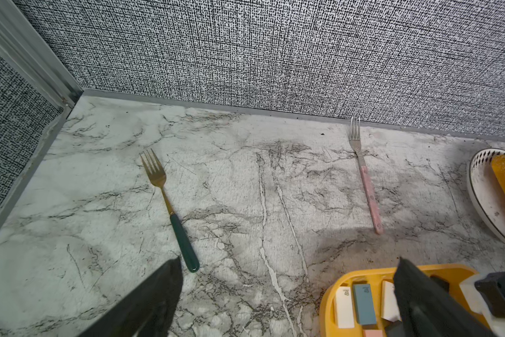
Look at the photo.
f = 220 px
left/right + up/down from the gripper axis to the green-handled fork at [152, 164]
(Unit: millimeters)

Left 212 millimeters, down 96 millimeters

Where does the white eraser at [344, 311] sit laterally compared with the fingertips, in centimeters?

Right 8.1 centimeters

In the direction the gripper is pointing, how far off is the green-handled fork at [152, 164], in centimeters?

23.8 centimeters

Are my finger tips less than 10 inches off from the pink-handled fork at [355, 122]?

No

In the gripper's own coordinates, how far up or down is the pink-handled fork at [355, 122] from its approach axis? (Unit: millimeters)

Down 80 millimeters

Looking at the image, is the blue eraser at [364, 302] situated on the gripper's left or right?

Right

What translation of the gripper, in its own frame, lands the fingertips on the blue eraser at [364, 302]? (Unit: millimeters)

Right 108 millimeters, down 219 millimeters, forward 109 millimeters

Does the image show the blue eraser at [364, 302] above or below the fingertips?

Below

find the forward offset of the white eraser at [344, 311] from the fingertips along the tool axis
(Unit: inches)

4.0 inches

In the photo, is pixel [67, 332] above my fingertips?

No

